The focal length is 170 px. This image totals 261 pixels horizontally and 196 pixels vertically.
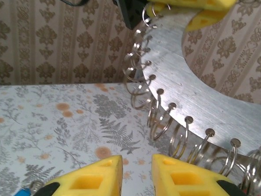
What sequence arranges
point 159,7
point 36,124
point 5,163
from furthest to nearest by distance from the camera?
1. point 36,124
2. point 5,163
3. point 159,7

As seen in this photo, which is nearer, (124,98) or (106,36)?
(124,98)

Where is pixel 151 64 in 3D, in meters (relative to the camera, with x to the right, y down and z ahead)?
(0.014, -0.021, 0.107)

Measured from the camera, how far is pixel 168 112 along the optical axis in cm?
9.0

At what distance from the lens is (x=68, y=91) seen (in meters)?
0.631

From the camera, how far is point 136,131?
0.532 meters

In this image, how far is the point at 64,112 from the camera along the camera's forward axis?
524mm

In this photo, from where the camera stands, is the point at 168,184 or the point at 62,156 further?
the point at 62,156

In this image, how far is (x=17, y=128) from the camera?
42.7 centimetres

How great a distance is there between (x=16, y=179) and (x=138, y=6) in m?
0.364

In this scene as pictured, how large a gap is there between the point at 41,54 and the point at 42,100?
0.665 feet

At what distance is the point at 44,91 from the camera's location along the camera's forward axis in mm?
590

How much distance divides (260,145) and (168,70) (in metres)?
0.058

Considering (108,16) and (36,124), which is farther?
(108,16)

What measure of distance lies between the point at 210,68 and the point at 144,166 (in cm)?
42.9

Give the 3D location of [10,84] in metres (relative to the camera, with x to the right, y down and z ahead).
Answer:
(-0.448, -0.052, 0.645)

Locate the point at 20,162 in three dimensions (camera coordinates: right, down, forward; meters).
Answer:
(-0.226, 0.133, 0.353)

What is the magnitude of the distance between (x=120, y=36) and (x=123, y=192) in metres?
0.629

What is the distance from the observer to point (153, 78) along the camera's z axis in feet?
0.335

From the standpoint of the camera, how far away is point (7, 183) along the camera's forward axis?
12.39 inches

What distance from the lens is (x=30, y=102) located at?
1.711 ft

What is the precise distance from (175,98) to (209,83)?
60.0 cm

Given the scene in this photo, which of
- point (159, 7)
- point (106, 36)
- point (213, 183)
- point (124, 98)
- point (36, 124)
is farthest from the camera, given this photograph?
point (106, 36)
